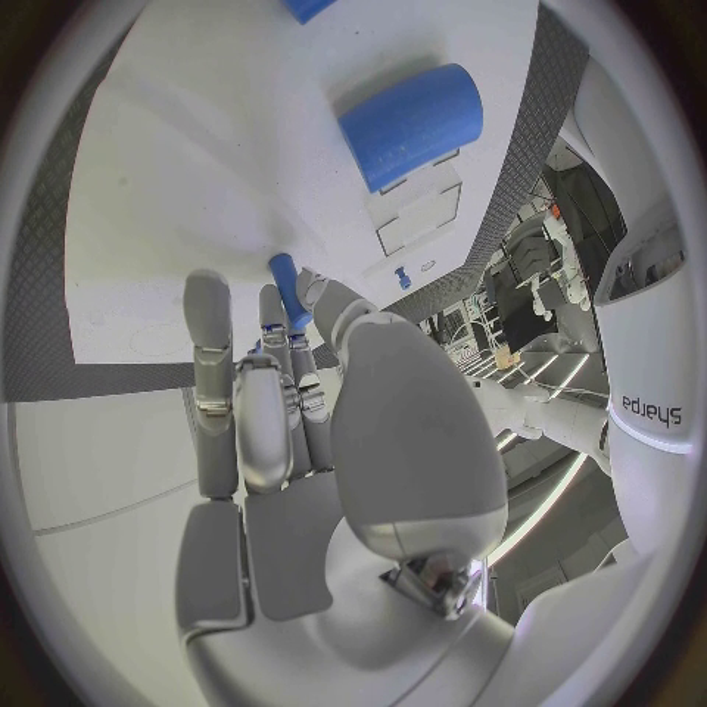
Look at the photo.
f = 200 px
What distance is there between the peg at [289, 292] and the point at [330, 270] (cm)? 6.5
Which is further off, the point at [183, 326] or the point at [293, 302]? point at [183, 326]
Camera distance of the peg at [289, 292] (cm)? 12.6
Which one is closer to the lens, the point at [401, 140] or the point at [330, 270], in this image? point at [401, 140]
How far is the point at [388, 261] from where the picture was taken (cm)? 20.5
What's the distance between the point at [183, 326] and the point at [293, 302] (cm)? 12.2
